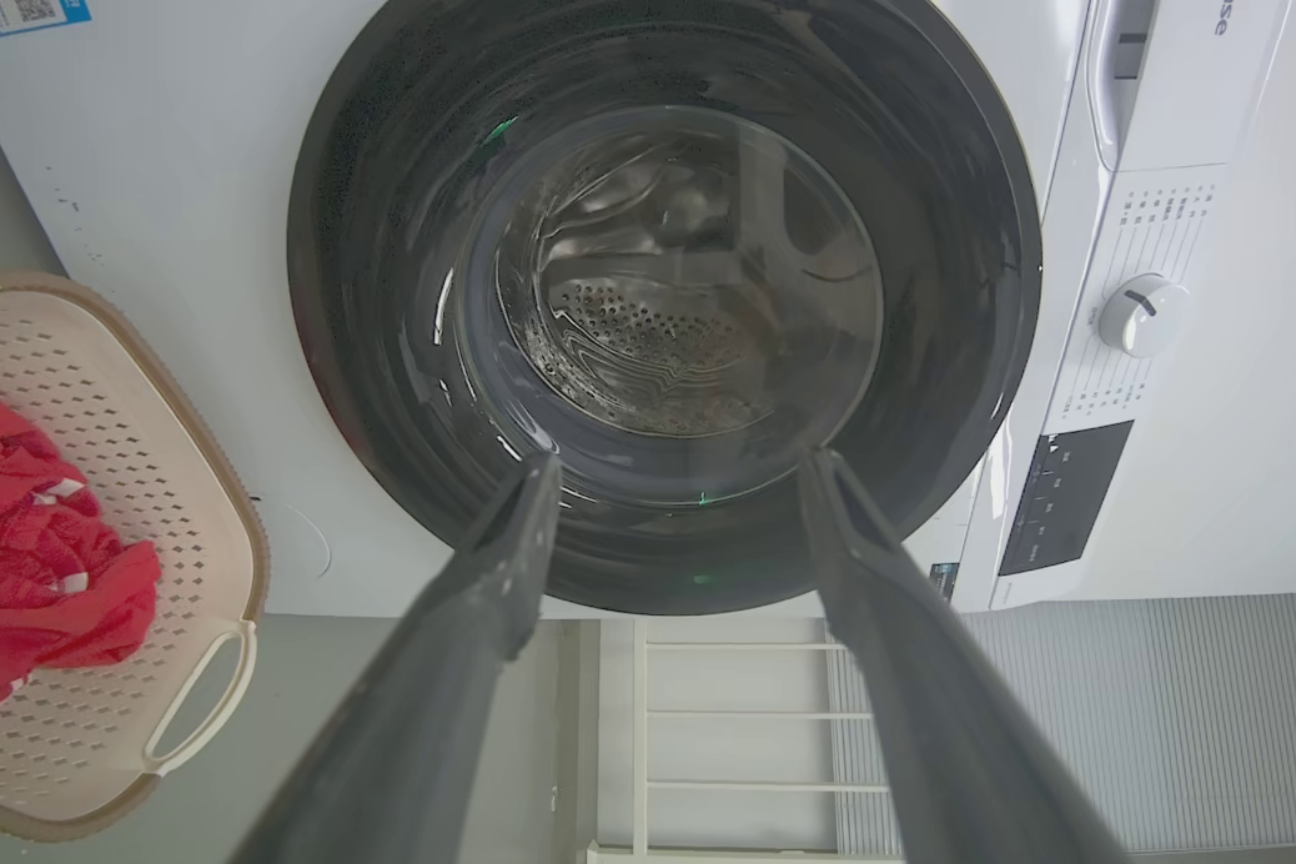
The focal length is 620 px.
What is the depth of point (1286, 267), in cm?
43.4
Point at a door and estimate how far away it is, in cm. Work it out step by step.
Pixel: (370, 312)
Edges: (294, 307), (1036, 307)
Apparent size = 1036 - 294 = 742 px
Real size ≈ 48.9 cm
Distance = focal length * real size / apparent size = 620 * 48.9 / 742 = 40.9 cm
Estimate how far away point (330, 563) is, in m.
0.59
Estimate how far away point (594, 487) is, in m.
0.53
